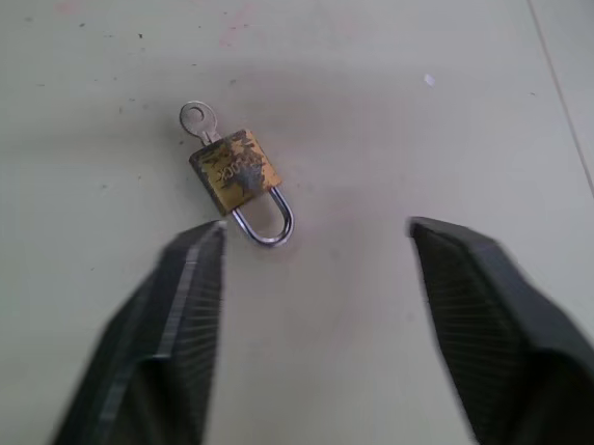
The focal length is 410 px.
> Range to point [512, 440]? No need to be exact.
7 cm
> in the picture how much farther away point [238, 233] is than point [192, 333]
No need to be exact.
6 cm
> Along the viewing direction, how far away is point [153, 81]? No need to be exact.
13 cm
